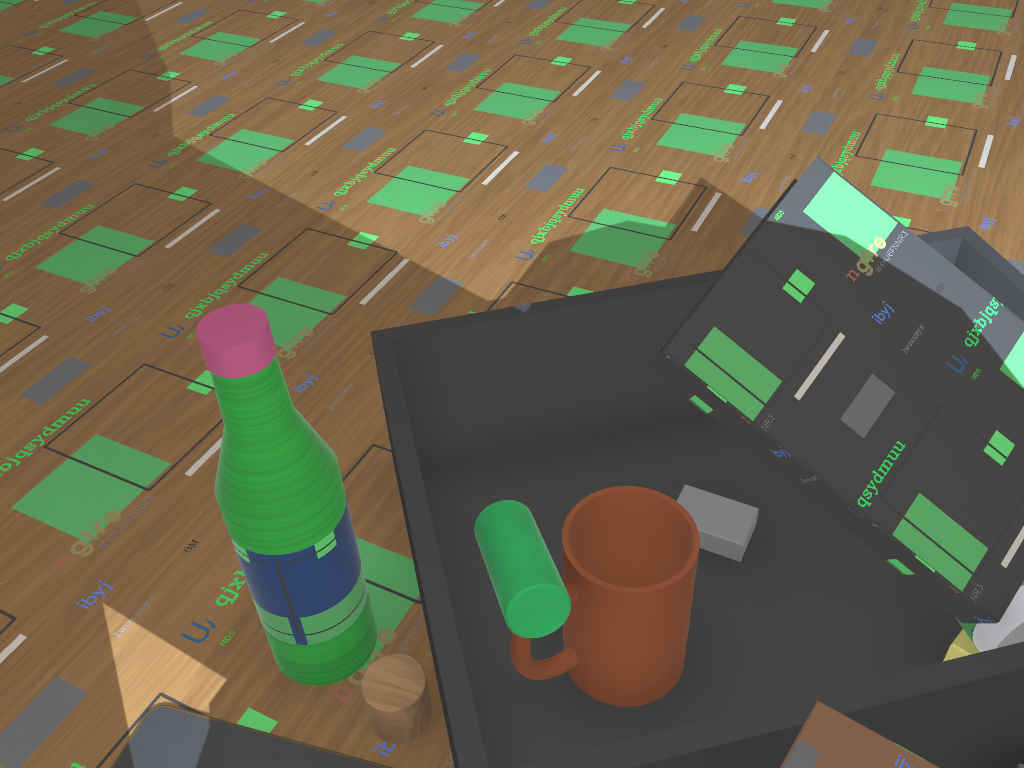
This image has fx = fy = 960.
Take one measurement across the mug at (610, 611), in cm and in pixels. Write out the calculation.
Physical span ≈ 11.7 cm
Edge pixels: (584, 691), (650, 489)
Apparent span = √((650 - 584)² + (691 - 489)²) = 213 px
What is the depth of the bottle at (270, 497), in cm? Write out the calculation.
Physical span ≈ 5.7 cm
Edge pixels: (222, 513), (340, 474)
Apparent span = √((340 - 222)² + (513 - 474)²) = 124 px
Distance from the camera = focal length · physical span / apparent span = 960 · 5.7 / 124 = 44.1 cm
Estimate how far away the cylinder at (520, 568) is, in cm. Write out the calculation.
Physical span ≈ 3.0 cm
Edge pixels: (491, 579), (551, 557)
Apparent span = √((551 - 491)² + (579 - 557)²) = 64 px
Distance from the camera = focal length · physical span / apparent span = 960 · 3.0 / 64 = 45.0 cm
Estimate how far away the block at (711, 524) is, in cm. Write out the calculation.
Physical span ≈ 3.5 cm
Edge pixels: (704, 548), (721, 496)
Apparent span = √((721 - 704)² + (548 - 496)²) = 55 px
Distance from the camera = focal length · physical span / apparent span = 960 · 3.5 / 55 = 61.1 cm
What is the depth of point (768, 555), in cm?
58.6
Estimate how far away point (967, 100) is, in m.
1.038
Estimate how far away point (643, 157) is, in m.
0.973
